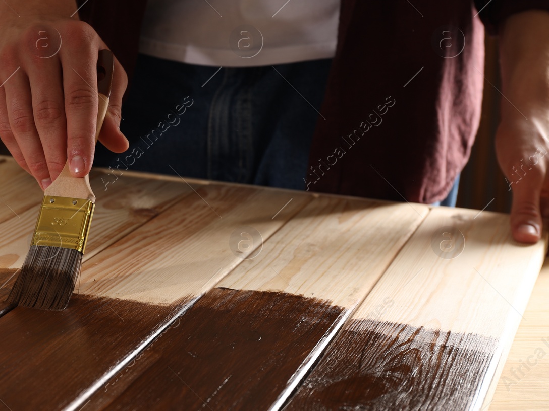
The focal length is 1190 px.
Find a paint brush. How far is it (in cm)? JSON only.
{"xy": [61, 225], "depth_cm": 104.1}
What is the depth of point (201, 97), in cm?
136.3
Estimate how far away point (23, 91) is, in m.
1.065
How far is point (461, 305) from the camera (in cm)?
101.1
